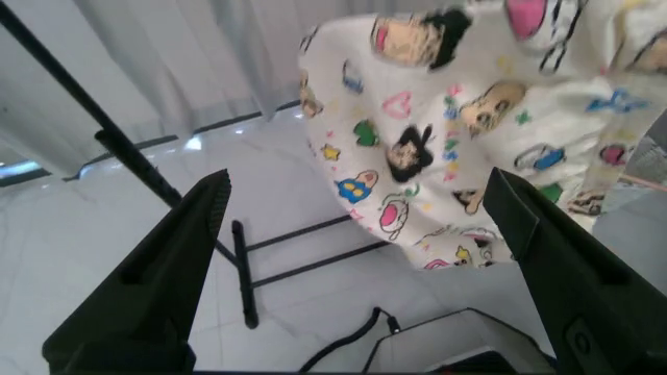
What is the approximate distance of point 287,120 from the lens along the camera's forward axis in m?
1.579

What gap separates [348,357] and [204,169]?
96.4 cm

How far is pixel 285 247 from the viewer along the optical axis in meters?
1.236

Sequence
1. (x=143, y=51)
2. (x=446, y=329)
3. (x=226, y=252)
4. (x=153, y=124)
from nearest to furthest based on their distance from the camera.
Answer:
(x=446, y=329), (x=226, y=252), (x=143, y=51), (x=153, y=124)

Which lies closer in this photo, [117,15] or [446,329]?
[446,329]

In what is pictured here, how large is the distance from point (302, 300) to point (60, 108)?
1212 millimetres

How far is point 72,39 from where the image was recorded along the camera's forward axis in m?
1.130

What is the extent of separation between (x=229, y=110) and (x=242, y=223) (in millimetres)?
568

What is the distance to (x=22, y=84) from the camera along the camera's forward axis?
1206 millimetres

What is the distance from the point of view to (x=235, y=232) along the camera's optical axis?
1250 mm

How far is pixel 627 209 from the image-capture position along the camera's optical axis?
3.814ft

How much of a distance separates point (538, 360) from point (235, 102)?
143.2 cm

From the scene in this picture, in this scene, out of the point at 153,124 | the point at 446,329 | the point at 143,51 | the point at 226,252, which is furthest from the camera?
the point at 153,124

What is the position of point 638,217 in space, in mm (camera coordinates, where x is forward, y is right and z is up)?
(1147, 1050, -89)

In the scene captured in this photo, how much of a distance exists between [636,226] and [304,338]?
116.8 centimetres

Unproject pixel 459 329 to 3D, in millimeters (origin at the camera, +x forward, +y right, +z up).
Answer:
(809, 306, -334)

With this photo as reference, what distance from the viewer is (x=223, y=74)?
1.419m

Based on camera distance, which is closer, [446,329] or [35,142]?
[446,329]

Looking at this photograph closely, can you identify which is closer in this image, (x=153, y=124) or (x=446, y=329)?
(x=446, y=329)

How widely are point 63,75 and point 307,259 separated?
0.875m

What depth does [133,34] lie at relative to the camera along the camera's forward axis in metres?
1.193

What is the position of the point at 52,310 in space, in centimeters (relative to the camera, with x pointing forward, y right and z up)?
(119.8, -99.9, -43.0)

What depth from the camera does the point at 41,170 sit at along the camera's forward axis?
1.523 m
